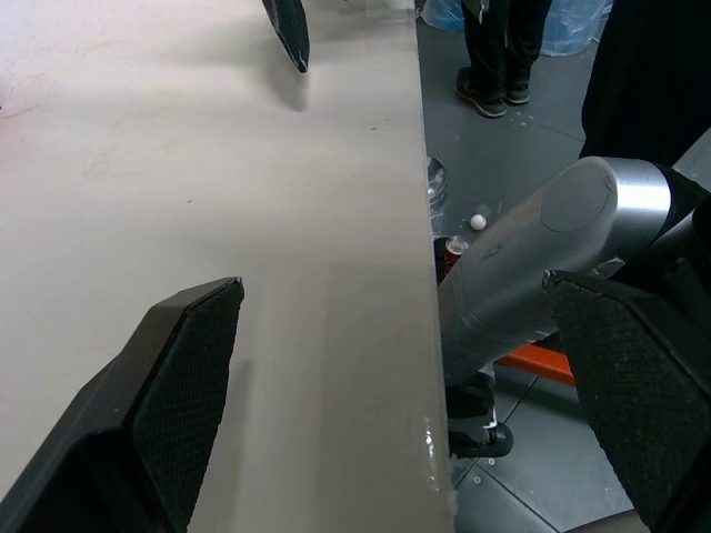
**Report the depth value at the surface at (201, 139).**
189 mm.

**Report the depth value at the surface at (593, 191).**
282 mm.

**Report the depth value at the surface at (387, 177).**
163 mm.

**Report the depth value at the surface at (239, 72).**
218 mm.

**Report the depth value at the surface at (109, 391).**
61 mm.

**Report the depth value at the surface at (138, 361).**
66 mm.

